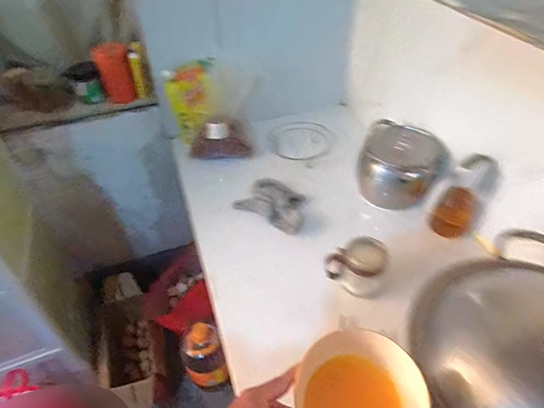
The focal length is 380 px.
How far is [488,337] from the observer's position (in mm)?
511

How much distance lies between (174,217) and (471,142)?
0.925 metres

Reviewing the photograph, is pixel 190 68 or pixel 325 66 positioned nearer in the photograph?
pixel 190 68

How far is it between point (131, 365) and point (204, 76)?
3.097 ft

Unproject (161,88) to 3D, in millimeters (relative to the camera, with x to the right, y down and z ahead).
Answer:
(-297, -313, 1020)

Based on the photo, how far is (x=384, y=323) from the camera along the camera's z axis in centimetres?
68.9

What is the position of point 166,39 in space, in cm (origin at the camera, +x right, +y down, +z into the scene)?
(-26.3, -41.0, 94.2)

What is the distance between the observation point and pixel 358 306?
728mm

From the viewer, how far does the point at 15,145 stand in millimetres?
924

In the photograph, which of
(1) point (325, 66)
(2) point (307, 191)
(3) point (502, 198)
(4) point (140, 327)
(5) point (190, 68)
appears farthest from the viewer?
(4) point (140, 327)

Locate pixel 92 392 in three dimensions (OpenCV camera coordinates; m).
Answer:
(-0.495, 0.521, 1.044)

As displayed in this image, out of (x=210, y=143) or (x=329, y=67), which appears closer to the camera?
(x=210, y=143)

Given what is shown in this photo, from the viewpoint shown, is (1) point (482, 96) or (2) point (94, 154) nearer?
(1) point (482, 96)

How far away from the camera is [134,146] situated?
3.548 feet

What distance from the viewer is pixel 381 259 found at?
2.266ft

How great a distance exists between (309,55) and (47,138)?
75.8 cm

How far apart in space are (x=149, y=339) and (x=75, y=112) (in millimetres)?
778

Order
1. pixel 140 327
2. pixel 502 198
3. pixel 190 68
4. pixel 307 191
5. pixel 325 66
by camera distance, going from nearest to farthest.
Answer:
pixel 502 198 → pixel 307 191 → pixel 190 68 → pixel 325 66 → pixel 140 327

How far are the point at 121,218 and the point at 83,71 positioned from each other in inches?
18.59

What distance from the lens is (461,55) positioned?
31.01 inches

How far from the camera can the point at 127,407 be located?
3.590 ft

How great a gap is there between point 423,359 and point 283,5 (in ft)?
3.012

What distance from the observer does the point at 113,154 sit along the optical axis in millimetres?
1081
